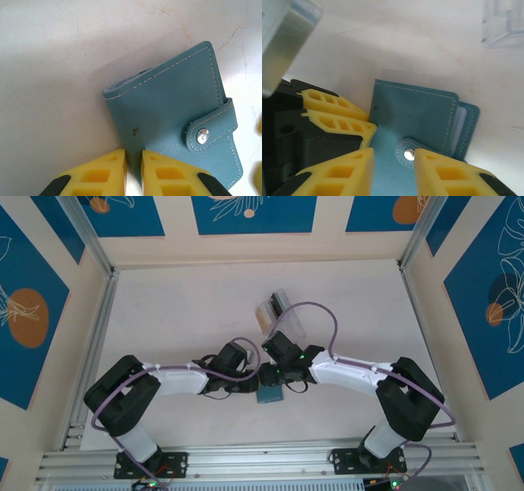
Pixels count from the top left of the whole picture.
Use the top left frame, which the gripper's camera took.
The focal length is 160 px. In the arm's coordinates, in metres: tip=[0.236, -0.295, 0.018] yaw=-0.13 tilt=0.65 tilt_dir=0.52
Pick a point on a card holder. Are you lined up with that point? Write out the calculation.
Card holder: pixel (172, 118)
Where the gripper would land if it went straight down: (133, 157)
Gap right in the picture ≈ 0.016 m
Gap up in the picture ≈ 0.023 m
Picture right, in the arm's axes = (cos(yaw), sin(yaw)) = (cos(-0.13), sin(-0.13)) = (0.992, -0.130)
Picture up, in the arm's axes = (-sin(yaw), cos(yaw)) = (0.130, 0.992)
Move = gap right × picture right + gap up × picture up = 0.016 × (0.992, -0.130) + 0.023 × (0.130, 0.992) = (0.019, 0.021) m
Goal = tip + move = (0.236, -0.295) + (0.019, 0.021) = (0.255, -0.274) m
Distance to move = √(0.019² + 0.021²) = 0.028 m
Lined up (within 0.02 m)? 0.028 ≥ 0.02, so no
